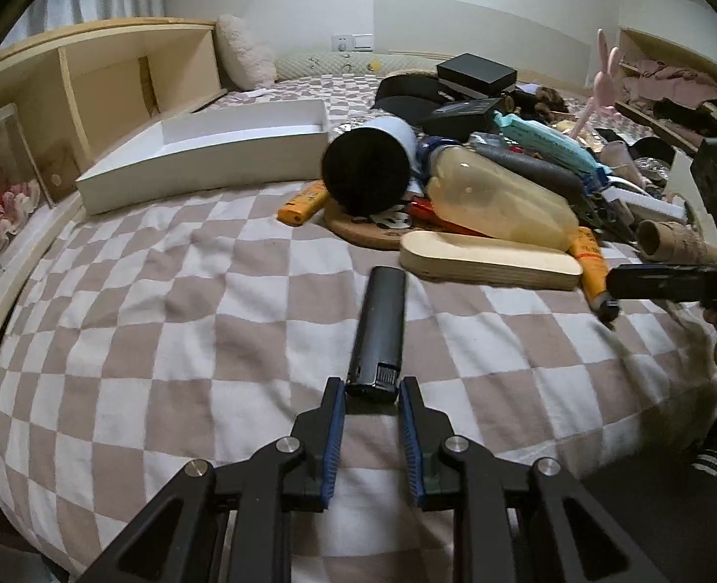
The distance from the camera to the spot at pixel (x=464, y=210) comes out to 0.185 m.
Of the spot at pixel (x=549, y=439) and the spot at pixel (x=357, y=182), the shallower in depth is the spot at pixel (x=549, y=439).
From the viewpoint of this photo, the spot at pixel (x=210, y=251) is 0.193 m away.
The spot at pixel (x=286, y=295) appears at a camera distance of 0.163 m.
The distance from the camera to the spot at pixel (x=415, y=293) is 0.165 m.
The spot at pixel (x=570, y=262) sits 0.179 m from the camera.
